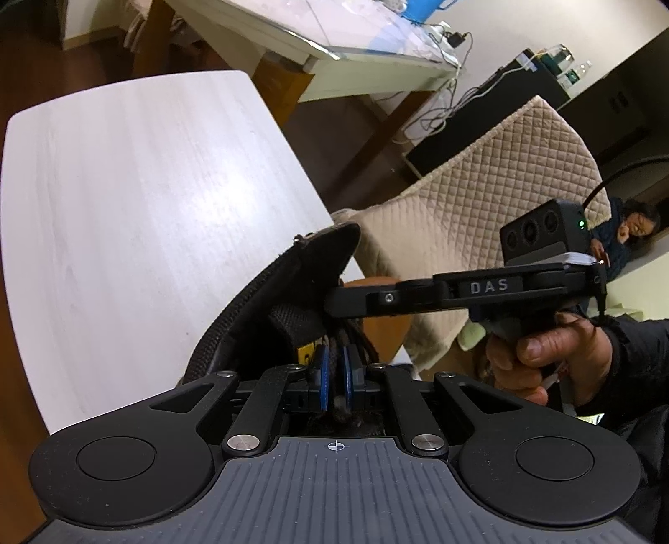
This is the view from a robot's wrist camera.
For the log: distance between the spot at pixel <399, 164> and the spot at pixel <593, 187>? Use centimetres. 109.0
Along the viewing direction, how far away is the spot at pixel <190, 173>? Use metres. 0.320
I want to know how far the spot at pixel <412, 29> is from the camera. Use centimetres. 85.2
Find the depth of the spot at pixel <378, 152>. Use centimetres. 145.2
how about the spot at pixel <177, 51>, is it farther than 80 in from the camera no
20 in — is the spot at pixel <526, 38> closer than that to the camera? no
